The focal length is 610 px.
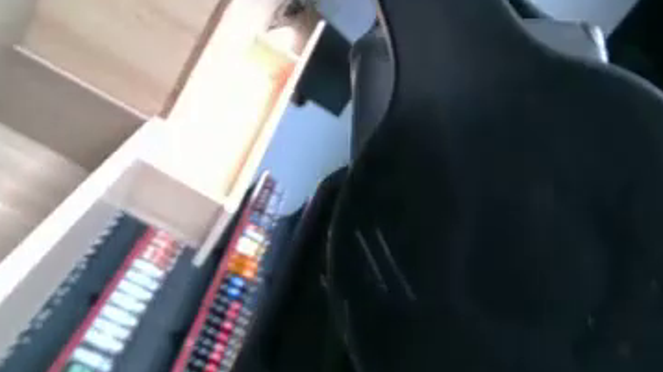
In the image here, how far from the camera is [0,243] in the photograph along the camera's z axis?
90.7 cm

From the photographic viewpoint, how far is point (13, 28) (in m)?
1.020

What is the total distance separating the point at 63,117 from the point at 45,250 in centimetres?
43.8

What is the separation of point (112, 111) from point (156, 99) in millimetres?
76

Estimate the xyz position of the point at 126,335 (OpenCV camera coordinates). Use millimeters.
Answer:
(-314, 234, 971)

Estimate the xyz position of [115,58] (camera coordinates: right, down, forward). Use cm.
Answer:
(-35.5, -21.2, 107.0)

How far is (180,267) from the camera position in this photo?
1.151m

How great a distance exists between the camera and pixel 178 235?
1215 millimetres

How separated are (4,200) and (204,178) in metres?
0.343

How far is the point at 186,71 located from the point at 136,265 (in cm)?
34.8

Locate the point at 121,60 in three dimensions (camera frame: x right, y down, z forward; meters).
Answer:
(-0.346, -0.210, 1.071)

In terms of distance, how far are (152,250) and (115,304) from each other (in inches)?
6.13

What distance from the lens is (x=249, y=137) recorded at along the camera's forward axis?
4.278 ft

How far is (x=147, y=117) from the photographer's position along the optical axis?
43.38 inches

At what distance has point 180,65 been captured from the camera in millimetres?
1071

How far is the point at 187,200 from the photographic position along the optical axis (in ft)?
3.893

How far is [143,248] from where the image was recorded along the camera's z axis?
1.136m
